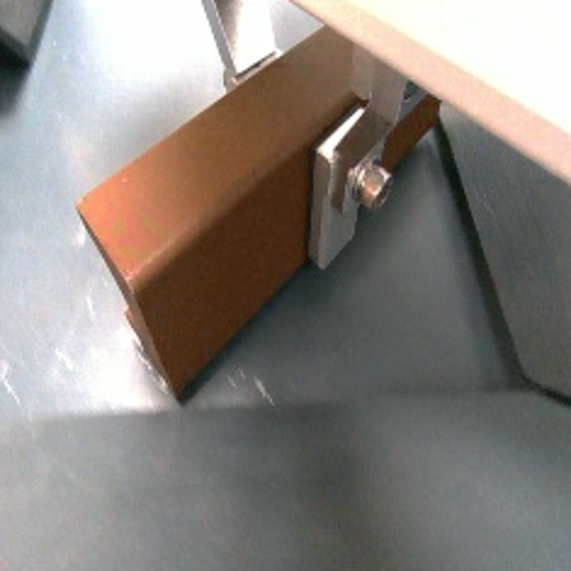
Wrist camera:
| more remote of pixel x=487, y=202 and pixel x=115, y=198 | pixel x=487, y=202 |
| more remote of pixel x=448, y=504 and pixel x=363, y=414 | pixel x=363, y=414 |
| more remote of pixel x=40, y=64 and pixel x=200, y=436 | pixel x=40, y=64 |
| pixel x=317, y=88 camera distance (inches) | 4.4 |
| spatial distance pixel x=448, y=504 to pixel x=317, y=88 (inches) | 3.5 |
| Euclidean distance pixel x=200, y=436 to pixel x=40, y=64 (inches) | 7.1 |
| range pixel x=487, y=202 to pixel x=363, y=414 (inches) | 3.5 |
